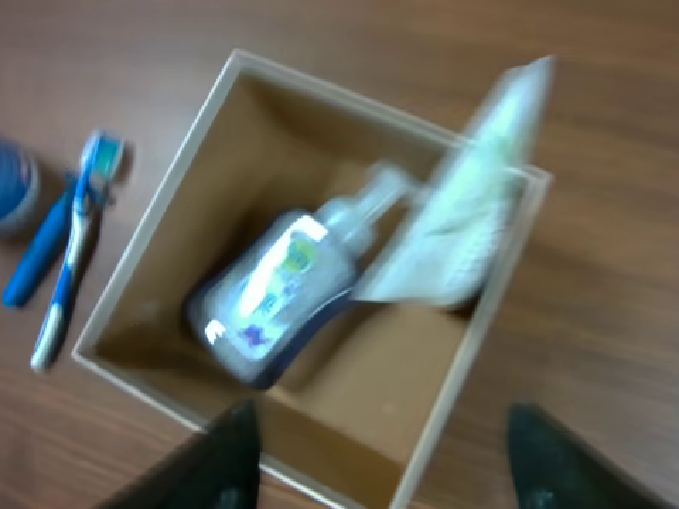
Operator: Estimate how far the blue-and-white toothbrush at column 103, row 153 sits to the left or right of the gripper tips. Round it. Reply in plain English.
Robot: Compared with the fingertips, the blue-and-white toothbrush sits off to the side by 0.23 m to the left.
Operator: what's the forward distance to the blue-and-white toothbrush from the fingertips along the tool axis
Round it. Reply in plain English.
Robot: Along the tool axis, the blue-and-white toothbrush sits beyond the tool tip by 0.28 m.
